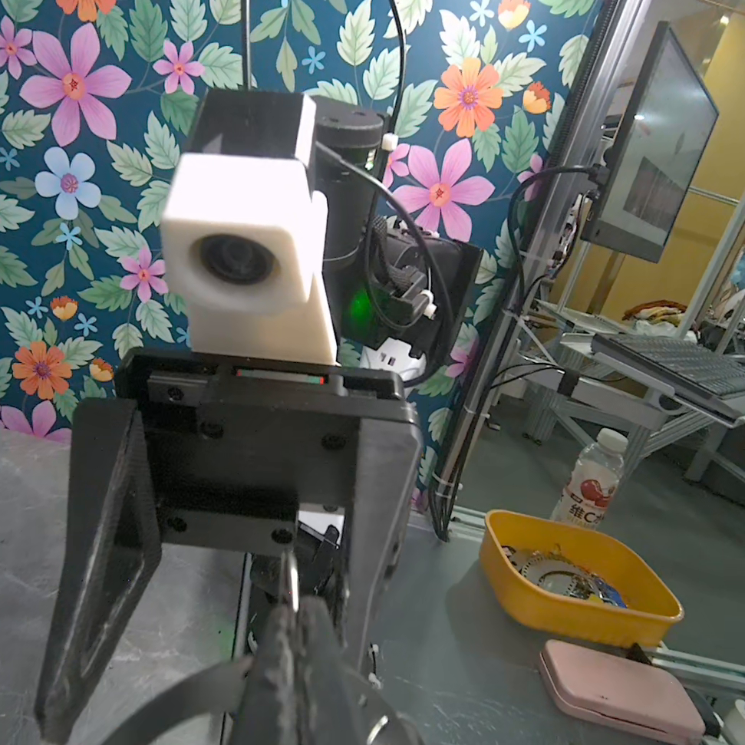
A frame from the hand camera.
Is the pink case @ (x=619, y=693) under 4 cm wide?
No.

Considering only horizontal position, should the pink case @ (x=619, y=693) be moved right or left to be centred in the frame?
Left.

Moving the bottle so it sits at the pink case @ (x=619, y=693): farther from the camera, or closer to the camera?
Closer.

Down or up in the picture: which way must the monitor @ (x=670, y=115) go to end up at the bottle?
Down.

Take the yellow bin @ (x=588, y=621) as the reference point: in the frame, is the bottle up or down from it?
Up.

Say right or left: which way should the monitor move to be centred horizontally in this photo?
Left.

